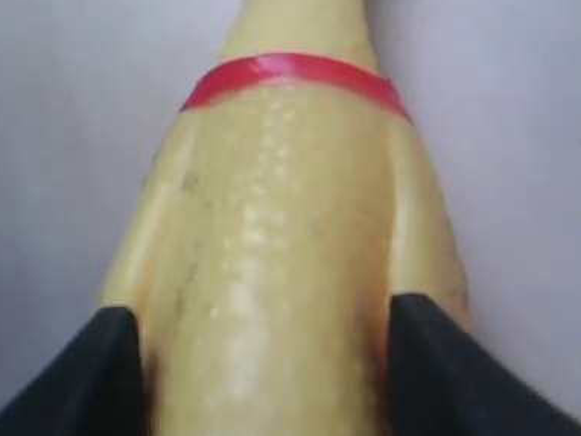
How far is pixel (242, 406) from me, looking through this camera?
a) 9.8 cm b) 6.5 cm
a
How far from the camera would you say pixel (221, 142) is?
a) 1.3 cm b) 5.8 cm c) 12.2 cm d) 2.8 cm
c
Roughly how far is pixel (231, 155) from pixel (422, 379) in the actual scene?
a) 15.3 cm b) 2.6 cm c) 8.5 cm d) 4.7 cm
d
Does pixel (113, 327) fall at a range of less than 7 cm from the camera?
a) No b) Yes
a
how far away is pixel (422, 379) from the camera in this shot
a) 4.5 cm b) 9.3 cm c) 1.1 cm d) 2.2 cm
b
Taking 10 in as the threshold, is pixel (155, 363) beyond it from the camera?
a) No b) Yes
a
